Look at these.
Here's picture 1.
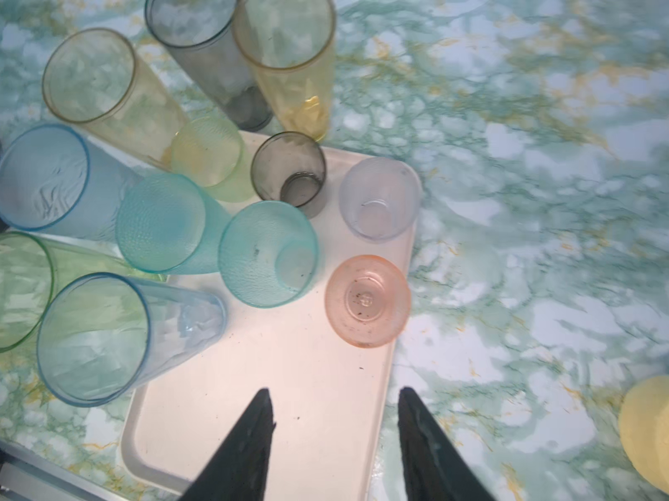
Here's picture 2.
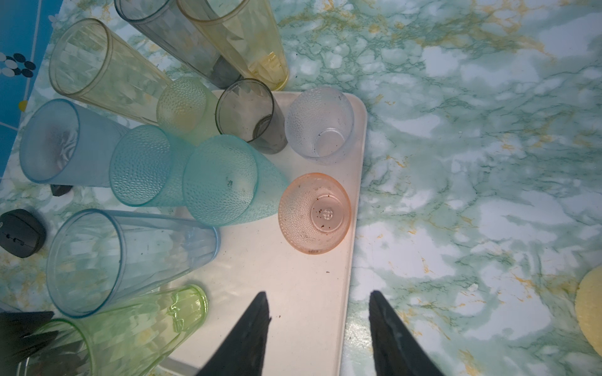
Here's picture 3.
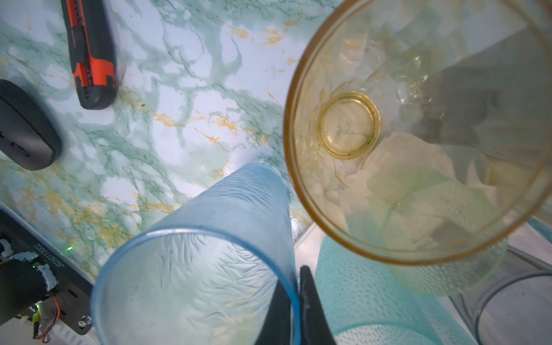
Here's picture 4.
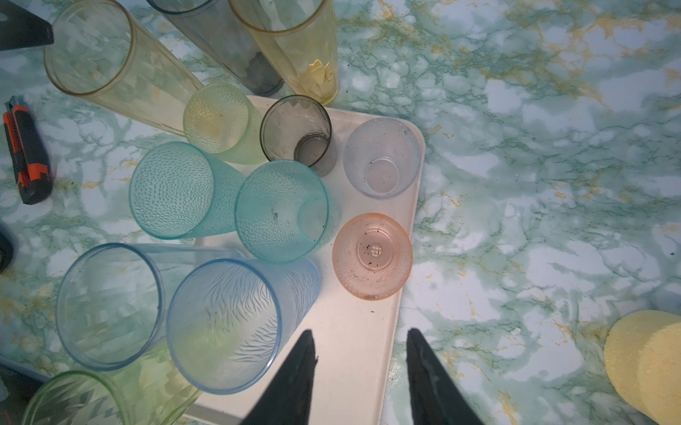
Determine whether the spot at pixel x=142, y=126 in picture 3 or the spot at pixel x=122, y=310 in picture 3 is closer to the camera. spot at pixel x=122, y=310 in picture 3
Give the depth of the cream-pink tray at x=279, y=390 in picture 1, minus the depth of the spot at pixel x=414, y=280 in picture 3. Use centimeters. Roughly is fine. 18
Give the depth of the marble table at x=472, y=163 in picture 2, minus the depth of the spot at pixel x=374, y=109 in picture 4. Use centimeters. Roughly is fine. -6
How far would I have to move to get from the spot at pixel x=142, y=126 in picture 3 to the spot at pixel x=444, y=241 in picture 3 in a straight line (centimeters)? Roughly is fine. 28
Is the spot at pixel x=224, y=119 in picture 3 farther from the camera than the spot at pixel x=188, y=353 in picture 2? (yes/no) no
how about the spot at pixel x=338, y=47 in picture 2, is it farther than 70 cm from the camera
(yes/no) no
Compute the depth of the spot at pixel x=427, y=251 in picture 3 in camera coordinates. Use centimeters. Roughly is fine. 7
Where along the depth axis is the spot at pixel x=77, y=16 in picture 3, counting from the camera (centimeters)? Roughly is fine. 19
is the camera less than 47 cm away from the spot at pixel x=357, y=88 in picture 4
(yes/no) yes
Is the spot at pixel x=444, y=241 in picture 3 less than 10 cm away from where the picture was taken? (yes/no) yes
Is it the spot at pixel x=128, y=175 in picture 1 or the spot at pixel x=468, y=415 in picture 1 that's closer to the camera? spot at pixel x=128, y=175 in picture 1
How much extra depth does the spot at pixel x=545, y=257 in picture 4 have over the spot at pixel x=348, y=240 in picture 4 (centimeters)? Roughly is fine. 4
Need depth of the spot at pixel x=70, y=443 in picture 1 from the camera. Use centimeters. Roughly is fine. 33
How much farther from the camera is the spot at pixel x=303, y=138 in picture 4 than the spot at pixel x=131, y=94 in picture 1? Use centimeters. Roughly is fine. 8
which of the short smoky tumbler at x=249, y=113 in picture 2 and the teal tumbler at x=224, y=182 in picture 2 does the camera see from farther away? short smoky tumbler
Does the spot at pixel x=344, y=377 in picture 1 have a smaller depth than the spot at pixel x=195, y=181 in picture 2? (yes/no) no
